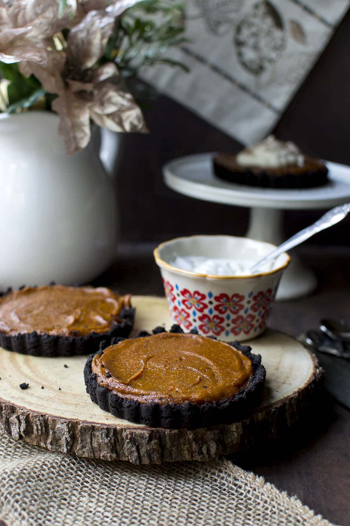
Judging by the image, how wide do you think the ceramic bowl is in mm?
92
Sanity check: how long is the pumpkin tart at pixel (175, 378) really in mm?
116
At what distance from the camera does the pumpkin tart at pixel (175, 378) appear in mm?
541
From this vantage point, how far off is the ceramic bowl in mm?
616
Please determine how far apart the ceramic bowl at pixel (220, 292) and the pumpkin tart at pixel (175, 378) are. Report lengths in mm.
97
